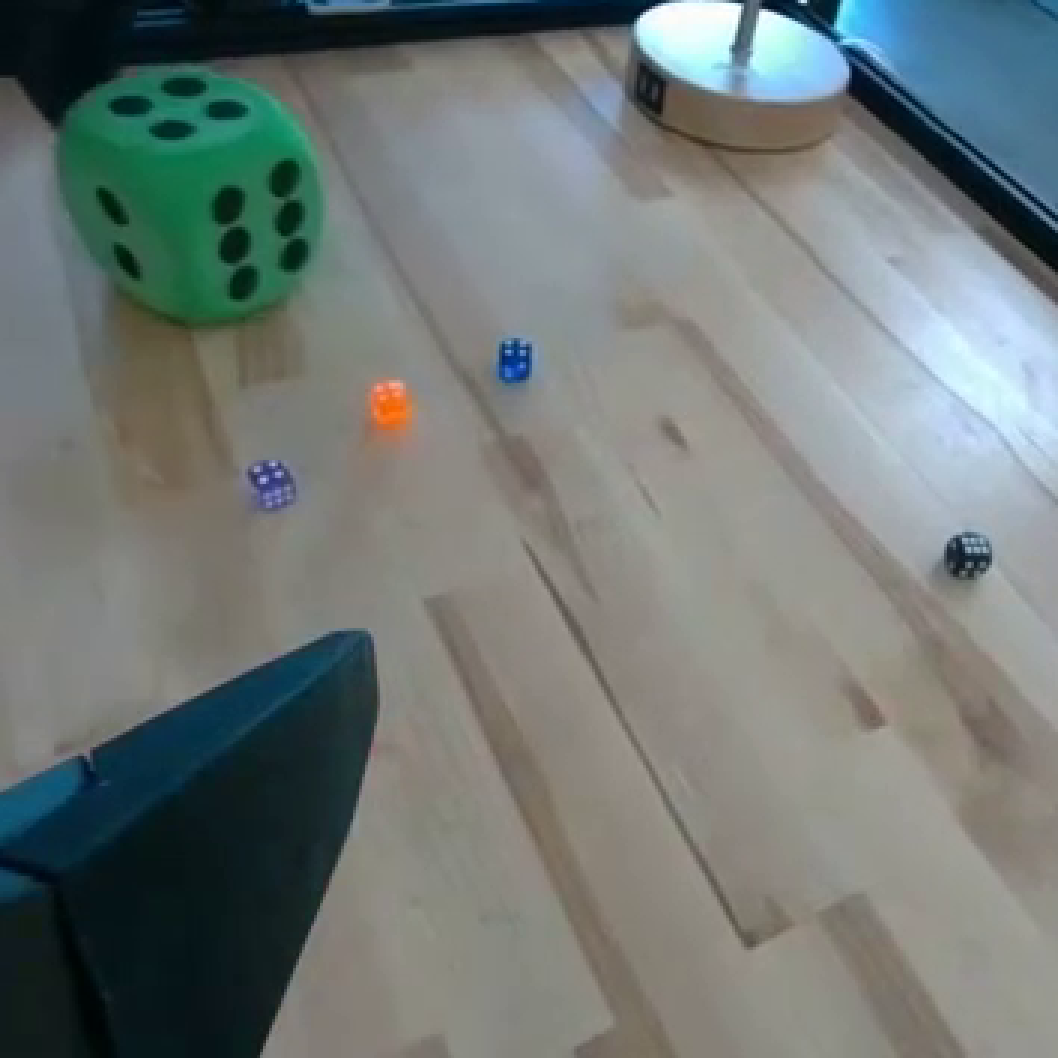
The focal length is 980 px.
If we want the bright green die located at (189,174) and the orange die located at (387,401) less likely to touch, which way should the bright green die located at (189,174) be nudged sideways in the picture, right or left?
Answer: left
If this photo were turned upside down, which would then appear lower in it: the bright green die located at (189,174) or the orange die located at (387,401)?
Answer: the bright green die
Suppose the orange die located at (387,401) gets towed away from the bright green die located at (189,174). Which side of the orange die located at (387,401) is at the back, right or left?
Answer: left
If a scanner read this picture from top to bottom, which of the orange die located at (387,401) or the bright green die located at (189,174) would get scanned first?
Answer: the bright green die
